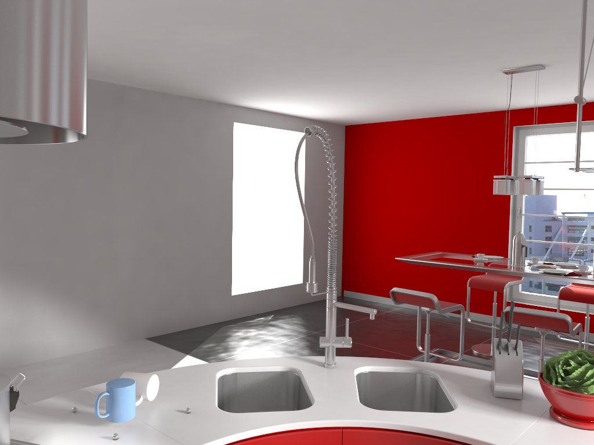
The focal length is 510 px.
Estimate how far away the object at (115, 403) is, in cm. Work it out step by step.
Edge pixels: (116, 378), (116, 422)
Actual span ≈ 12.5 cm
Apparent span = 422 − 378 = 44 px
Distance from the camera = focal length × actual span ÷ apparent span = 510 × 12.5 ÷ 44 = 144.9 cm
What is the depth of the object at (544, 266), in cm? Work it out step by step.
Edge pixels: (531, 266), (556, 265)
Actual span ≈ 20.1 cm
Apparent span = √((556 − 531)² + (266 − 265)²) = 25 px
Distance from the camera = focal length × actual span ÷ apparent span = 510 × 20.1 ÷ 25 = 410.0 cm
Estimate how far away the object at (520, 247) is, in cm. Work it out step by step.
Edge pixels: (519, 231), (518, 266)
Actual span ≈ 28.7 cm
Apparent span = √((519 − 518)² + (266 − 231)²) = 35 px
Distance from the camera = focal length × actual span ÷ apparent span = 510 × 28.7 ÷ 35 = 418.2 cm
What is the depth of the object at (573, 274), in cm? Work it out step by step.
Edge pixels: (564, 274), (582, 274)
Actual span ≈ 12.7 cm
Apparent span = 582 − 564 = 18 px
Distance from the camera = focal length × actual span ÷ apparent span = 510 × 12.7 ÷ 18 = 359.8 cm
